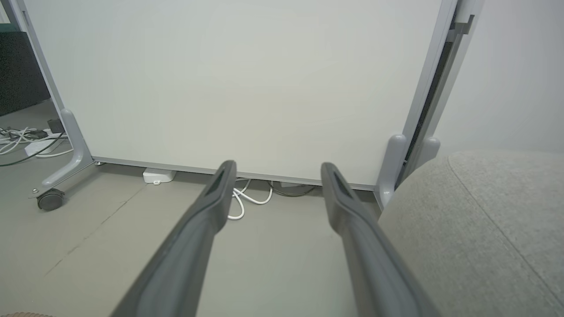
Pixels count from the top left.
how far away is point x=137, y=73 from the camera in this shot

approximately 54.8 centimetres

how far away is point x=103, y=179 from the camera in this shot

approximately 74.0 centimetres

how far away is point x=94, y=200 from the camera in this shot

approximately 64.8 centimetres

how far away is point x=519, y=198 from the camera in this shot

approximately 17.1 centimetres

